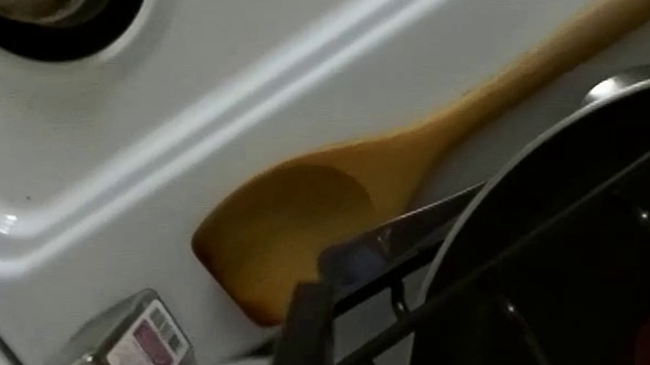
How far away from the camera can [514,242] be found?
320 millimetres

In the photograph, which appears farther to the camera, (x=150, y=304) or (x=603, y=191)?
(x=150, y=304)

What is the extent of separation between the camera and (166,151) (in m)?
0.41

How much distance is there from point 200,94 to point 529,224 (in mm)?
181

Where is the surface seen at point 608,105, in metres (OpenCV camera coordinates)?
(0.107, -0.029, 0.298)

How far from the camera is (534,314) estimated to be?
0.34 m

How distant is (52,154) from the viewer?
1.397ft

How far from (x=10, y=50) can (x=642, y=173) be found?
12.00 inches

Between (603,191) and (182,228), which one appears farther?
(182,228)

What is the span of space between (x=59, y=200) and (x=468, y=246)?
8.77 inches

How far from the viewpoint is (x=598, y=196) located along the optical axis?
29.3 centimetres

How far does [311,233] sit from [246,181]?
0.127 feet

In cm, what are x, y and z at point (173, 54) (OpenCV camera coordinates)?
(-7.3, -6.3, 41.0)

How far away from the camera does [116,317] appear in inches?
14.86

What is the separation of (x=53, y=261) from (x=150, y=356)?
8.3 cm

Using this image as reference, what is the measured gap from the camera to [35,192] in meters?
0.43

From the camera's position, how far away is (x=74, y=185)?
0.43 m

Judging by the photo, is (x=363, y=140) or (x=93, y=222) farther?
(x=93, y=222)

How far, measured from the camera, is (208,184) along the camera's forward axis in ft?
1.31

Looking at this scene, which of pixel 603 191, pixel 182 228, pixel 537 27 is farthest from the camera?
pixel 182 228

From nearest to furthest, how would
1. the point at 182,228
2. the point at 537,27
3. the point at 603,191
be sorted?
the point at 603,191, the point at 537,27, the point at 182,228

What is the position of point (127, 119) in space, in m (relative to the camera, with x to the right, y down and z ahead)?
(-0.098, -0.031, 0.418)

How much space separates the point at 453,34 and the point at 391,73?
3.3 cm
